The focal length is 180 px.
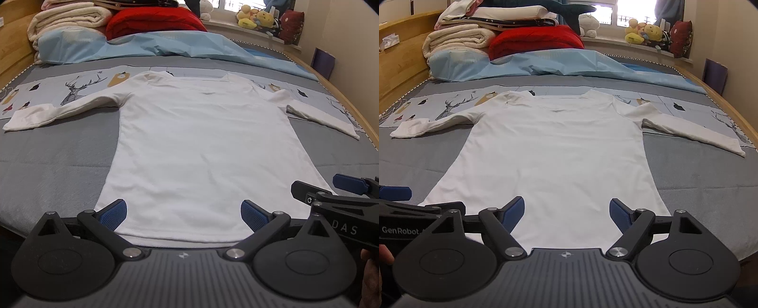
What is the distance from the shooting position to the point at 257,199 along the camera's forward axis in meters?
0.272

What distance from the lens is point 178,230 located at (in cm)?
23.3

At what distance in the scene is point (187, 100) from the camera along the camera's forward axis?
1.523ft

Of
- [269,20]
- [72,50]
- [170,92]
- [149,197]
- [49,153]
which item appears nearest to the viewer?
[149,197]

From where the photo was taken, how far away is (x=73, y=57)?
692mm

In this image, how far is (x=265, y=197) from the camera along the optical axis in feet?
0.901

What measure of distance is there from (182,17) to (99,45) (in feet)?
1.557

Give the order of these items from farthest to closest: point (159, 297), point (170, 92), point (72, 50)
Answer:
point (72, 50)
point (170, 92)
point (159, 297)

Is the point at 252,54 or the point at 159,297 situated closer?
the point at 159,297

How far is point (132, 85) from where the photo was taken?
19.78 inches

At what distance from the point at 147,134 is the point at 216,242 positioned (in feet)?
0.799

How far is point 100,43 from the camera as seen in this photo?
0.729 m

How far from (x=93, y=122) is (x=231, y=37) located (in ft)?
4.463

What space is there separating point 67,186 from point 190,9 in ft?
3.868

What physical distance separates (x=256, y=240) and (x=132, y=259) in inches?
2.05

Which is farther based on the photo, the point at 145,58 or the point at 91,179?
the point at 145,58

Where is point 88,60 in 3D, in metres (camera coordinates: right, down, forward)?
(-0.509, -0.515, 0.714)

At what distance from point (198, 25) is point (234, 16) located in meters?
0.944

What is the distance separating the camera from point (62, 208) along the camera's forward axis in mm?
229

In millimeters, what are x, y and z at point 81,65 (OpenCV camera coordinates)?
(-520, -461, 665)

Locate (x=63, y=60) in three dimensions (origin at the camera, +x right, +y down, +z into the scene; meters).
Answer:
(-0.683, -0.549, 0.687)

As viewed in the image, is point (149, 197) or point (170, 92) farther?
point (170, 92)

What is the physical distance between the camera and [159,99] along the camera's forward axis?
0.459 meters
